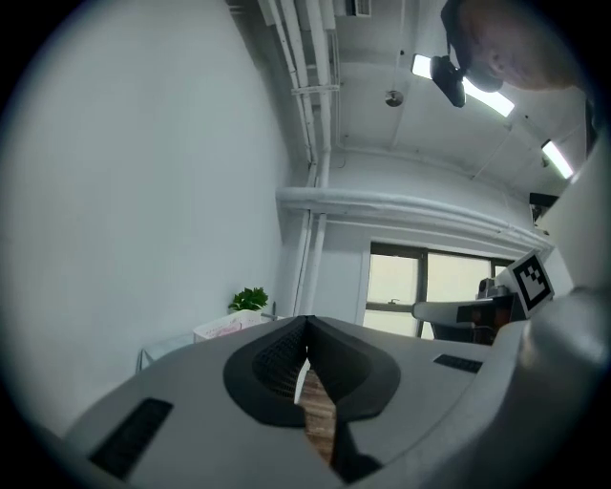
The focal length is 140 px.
**What distance separates the surface at (241, 307) from the camera? (in millimetres) Roughly is fine. Don't use digits.**
nine hundred seventy-nine millimetres

**Is the surface at (316, 277) in front of the surface at (197, 135), as seen from the camera?**
no

**How long would a straight line from the surface at (378, 272) to the surface at (241, 307) be? (in millimetres) Roughly is fine. Don't use digits.**
one thousand seven hundred seventy-one millimetres

